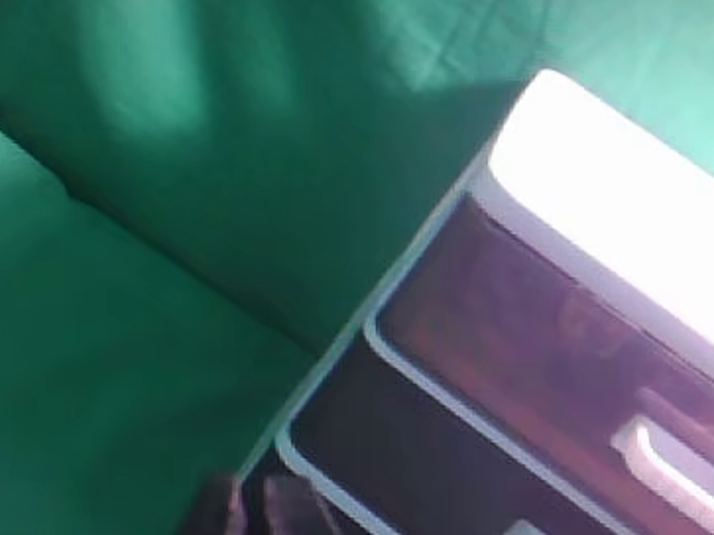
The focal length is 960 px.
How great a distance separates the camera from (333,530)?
98 mm

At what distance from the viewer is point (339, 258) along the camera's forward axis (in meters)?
0.714

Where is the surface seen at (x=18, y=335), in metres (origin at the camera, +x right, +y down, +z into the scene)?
(-0.221, 0.045, 0.615)

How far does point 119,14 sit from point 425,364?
38.6 cm

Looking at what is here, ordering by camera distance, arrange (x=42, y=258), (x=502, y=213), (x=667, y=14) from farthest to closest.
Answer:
1. (x=42, y=258)
2. (x=667, y=14)
3. (x=502, y=213)

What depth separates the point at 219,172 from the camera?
2.361ft

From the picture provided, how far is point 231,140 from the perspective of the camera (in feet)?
2.324

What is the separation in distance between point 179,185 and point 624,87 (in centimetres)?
32.6

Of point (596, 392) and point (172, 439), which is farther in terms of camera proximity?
point (172, 439)

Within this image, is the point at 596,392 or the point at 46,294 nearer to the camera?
the point at 596,392

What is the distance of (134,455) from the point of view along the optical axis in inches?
23.22

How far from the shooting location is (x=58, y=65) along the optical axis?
0.730m

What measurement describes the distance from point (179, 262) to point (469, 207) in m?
0.383

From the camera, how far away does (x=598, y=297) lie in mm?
431

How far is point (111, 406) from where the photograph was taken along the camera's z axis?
2.002 ft

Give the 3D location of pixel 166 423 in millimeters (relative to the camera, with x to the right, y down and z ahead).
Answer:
(-124, 102, 623)

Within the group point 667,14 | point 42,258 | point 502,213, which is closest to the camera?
point 502,213

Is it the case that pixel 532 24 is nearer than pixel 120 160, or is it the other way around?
pixel 532 24

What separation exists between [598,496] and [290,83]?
1.159 ft

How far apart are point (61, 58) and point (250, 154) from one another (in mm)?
169

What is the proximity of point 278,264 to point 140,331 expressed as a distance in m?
0.119

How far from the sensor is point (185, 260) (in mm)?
763

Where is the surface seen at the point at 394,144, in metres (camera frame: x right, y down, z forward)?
(0.025, -0.085, 0.668)
